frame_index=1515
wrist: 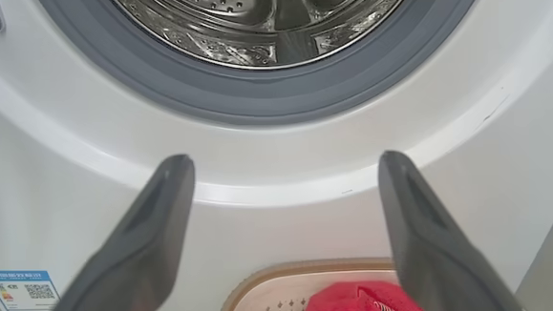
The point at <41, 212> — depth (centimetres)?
43.0
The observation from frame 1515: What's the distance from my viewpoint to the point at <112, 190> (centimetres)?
41.4
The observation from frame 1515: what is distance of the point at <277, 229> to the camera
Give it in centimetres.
45.5
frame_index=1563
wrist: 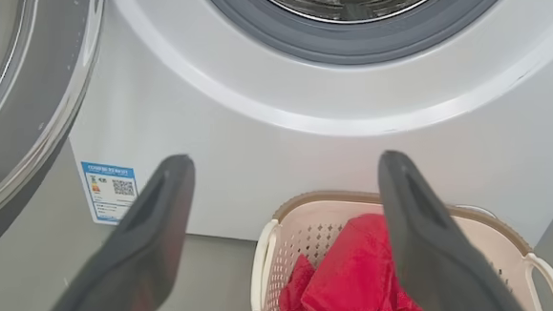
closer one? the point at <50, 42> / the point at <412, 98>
point at <50, 42>
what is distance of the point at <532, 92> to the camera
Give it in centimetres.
44.4
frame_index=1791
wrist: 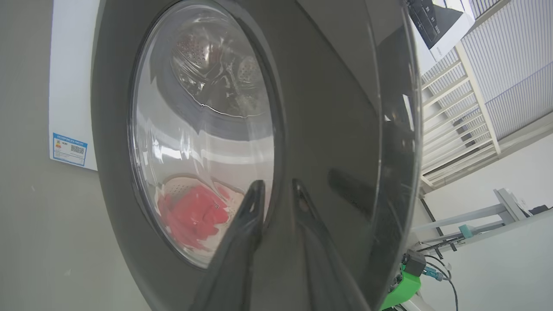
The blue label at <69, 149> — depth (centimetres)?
42.9
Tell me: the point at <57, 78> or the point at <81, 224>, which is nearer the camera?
point at <57, 78>
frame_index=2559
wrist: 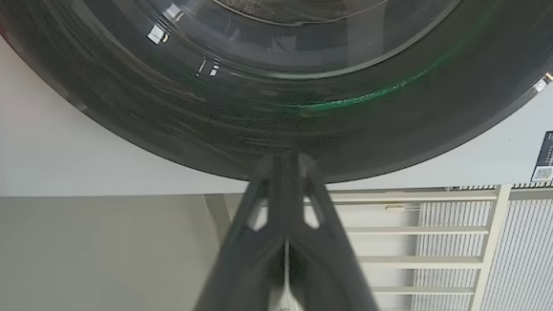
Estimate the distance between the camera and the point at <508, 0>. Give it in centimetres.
31.5
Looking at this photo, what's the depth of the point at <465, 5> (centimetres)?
32.7
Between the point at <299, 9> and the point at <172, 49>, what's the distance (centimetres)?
11.1
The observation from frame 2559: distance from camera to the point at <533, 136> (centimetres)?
42.2
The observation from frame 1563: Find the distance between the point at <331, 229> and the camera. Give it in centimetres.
57.5
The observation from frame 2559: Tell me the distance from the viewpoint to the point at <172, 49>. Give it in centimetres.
37.4
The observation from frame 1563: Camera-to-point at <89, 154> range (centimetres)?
57.4
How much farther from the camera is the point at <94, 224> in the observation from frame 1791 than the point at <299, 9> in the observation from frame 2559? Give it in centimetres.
17.4
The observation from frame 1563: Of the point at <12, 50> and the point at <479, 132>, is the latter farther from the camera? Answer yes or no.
yes
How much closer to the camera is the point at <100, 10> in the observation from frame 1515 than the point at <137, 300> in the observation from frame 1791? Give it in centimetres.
17.9
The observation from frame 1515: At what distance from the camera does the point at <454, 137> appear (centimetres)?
39.4
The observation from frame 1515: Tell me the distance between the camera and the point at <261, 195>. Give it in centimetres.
43.5
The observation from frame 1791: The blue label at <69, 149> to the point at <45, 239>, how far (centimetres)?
25.2
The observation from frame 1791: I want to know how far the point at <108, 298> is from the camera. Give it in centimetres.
48.1
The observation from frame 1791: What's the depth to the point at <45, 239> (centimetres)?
47.4
